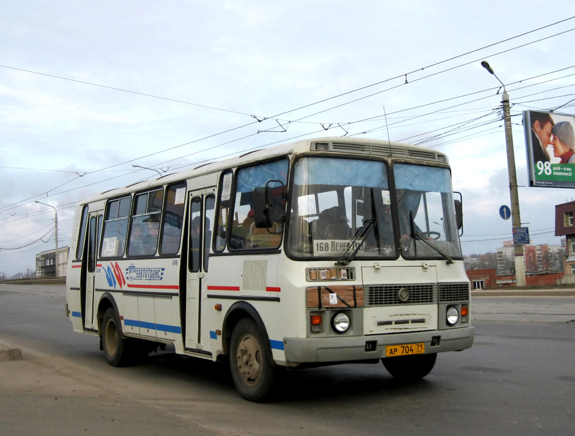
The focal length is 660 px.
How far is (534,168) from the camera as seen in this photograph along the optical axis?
32.2m

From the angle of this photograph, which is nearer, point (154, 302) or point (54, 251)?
point (154, 302)

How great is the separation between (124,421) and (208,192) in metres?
3.13

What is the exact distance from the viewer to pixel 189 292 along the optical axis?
8664 mm

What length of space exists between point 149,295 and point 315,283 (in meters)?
3.88

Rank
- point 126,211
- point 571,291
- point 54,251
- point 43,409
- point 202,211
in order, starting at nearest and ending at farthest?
point 43,409
point 202,211
point 126,211
point 571,291
point 54,251

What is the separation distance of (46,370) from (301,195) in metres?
5.51

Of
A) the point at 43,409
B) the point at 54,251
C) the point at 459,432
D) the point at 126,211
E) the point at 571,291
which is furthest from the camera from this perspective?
the point at 54,251

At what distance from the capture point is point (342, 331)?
6664 mm

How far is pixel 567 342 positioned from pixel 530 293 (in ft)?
54.9

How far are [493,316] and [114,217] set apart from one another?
10.1m

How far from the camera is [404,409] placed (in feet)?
21.9

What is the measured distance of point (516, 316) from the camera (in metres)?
16.3

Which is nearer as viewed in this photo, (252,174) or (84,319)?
(252,174)

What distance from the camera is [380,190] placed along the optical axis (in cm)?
729

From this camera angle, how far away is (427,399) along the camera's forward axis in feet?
23.4

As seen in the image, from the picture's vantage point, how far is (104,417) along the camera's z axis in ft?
22.0

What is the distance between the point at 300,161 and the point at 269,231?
2.66 feet

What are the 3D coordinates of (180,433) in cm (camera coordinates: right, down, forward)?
(-98, 196, 600)

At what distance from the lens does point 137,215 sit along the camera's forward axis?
34.4ft

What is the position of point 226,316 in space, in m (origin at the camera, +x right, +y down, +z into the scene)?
(-0.71, 1.14, 7.66)

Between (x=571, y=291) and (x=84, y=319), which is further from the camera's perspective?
(x=571, y=291)

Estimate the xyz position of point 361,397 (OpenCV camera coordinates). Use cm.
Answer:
(83, 202, 742)
